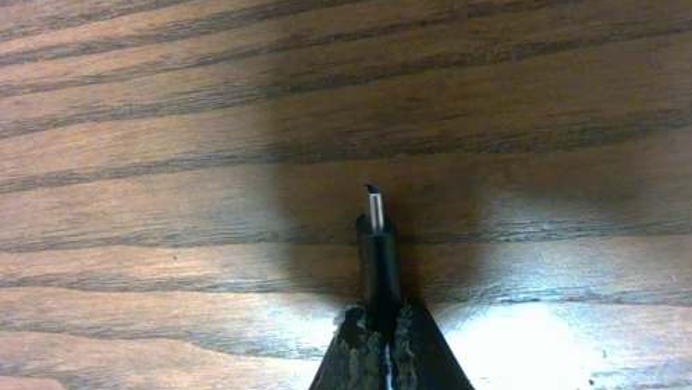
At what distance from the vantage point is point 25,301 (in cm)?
11.9

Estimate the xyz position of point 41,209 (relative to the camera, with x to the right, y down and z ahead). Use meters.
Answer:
(-0.070, 0.003, 0.108)

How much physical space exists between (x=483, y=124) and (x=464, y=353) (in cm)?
5.0

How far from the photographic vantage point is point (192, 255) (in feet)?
0.341

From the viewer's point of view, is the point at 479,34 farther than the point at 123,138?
No

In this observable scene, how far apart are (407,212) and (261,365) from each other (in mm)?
54

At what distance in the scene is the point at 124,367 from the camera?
0.120 m

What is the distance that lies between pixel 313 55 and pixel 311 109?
0.010 meters

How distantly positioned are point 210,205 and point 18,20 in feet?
0.174

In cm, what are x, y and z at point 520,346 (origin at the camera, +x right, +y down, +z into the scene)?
(3.7, 3.2, 9.4)

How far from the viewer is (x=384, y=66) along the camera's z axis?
0.081m

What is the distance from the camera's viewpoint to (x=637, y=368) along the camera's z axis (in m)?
0.091

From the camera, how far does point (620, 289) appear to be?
86mm

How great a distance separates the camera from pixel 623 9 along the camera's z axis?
7.0 centimetres

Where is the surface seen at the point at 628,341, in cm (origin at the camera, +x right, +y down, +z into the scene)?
(5.8, 3.0, 8.9)

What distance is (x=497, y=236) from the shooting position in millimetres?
87

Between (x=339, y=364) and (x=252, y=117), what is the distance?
49mm

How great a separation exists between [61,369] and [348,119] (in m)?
0.104

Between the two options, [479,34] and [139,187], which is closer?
[479,34]

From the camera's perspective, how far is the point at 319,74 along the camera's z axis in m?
0.084
